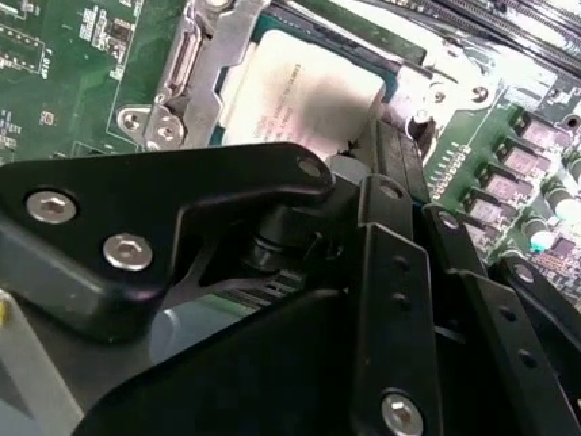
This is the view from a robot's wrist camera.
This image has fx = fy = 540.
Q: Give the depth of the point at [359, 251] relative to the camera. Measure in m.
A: From where the picture was taken, the point at [359, 251] is about 0.095 m away.
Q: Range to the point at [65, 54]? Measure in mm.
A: From where the picture was taken, the point at [65, 54] is about 168 mm away.
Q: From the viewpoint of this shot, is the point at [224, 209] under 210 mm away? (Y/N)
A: Y.
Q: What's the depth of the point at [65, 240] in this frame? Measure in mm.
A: Measured from the camera, the point at [65, 240] is 74 mm away.
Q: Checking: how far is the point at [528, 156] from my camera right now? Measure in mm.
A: The point at [528, 156] has a depth from the camera of 161 mm.
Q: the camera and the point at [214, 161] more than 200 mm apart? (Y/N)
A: N.
